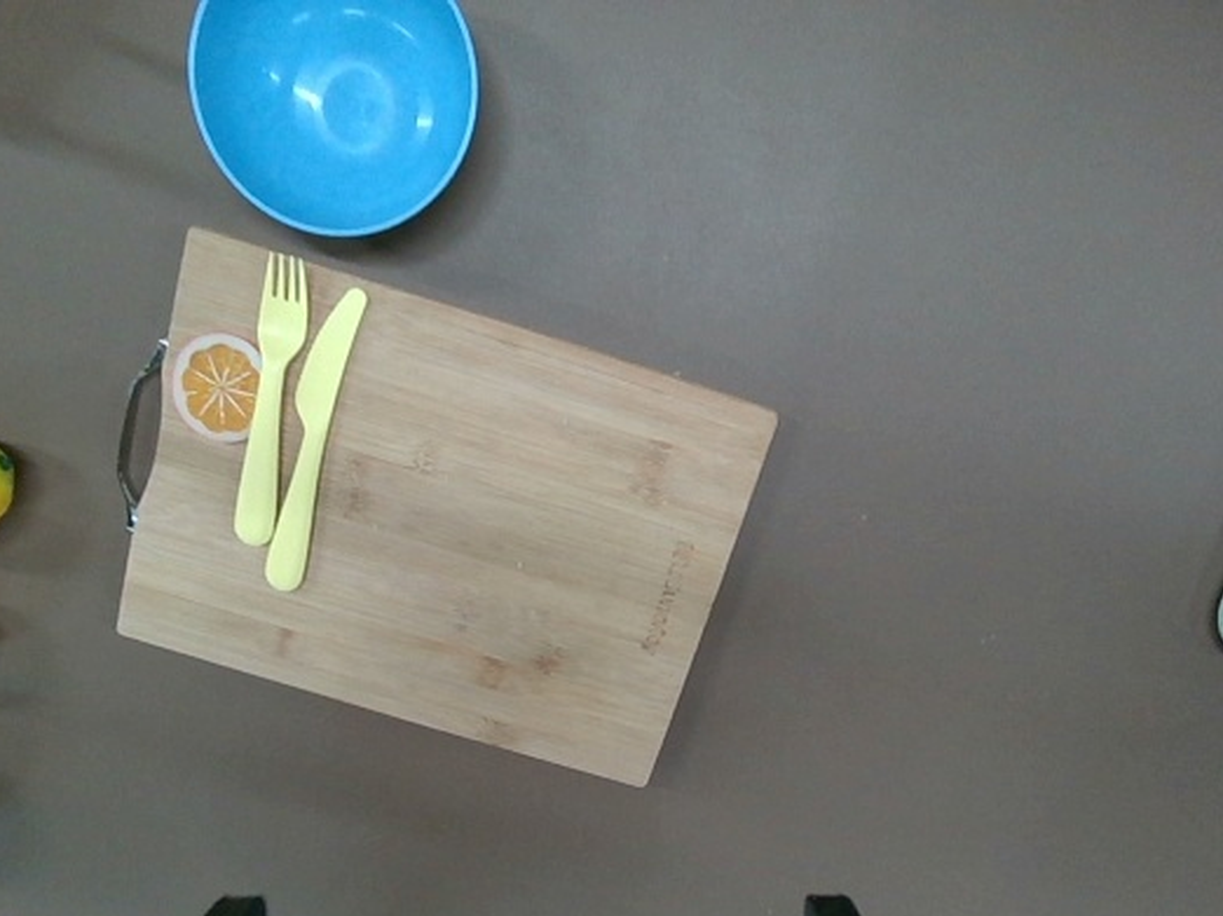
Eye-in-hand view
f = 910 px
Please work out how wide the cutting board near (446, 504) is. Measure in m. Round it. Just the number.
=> 0.24
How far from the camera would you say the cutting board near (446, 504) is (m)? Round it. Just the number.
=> 0.51
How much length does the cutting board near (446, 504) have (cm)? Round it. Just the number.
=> 35
